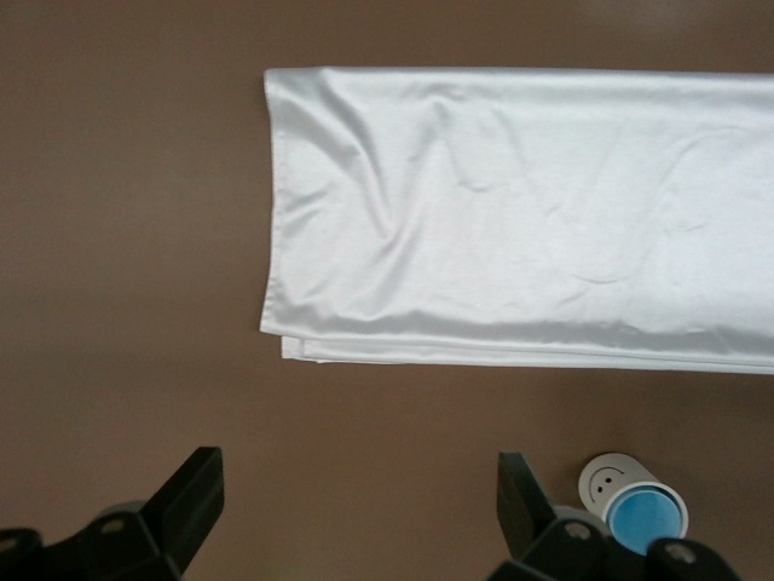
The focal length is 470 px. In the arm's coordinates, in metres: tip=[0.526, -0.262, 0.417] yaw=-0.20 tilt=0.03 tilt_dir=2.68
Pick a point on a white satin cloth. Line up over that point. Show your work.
White satin cloth: pixel (474, 217)
Going straight down, the gripper lands at: (391, 318)
Offset right in the image ~ 0.103 m
Offset up in the image ~ 0.122 m
Image right, in the arm's axes = (cos(yaw), sin(yaw)) = (cos(-0.20), sin(-0.20)) = (0.980, -0.199)
Image up, in the arm's axes = (-sin(yaw), cos(yaw)) = (0.199, 0.980)
Move = offset right * image right + offset up * image up = 0.103 * (0.980, -0.199) + 0.122 * (0.199, 0.980) = (0.125, 0.099) m
Goal = tip + move = (0.526, -0.262) + (0.125, 0.099) = (0.651, -0.163) m
Distance to move = sqrt(0.125**2 + 0.099**2) = 0.159 m
Already lined up (within 0.02 m)? 0.159 >= 0.02, so no
